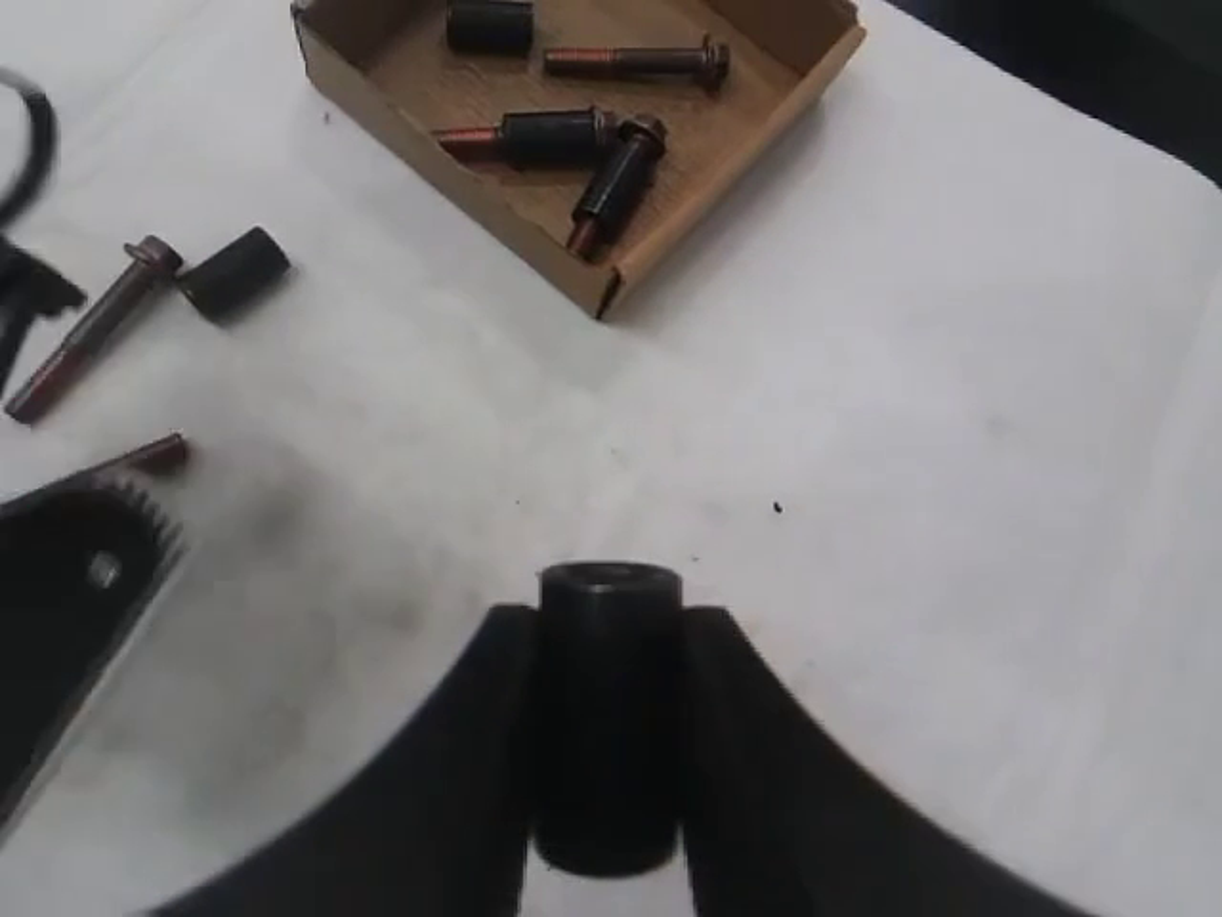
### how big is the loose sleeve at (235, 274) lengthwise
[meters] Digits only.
0.034

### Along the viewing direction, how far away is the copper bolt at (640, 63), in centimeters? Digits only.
37.9

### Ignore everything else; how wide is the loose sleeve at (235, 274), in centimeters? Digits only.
1.9

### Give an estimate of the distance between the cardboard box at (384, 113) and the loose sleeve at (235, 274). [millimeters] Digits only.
77

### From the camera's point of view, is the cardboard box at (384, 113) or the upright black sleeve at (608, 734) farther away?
cardboard box

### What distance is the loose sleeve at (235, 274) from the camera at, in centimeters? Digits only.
31.8

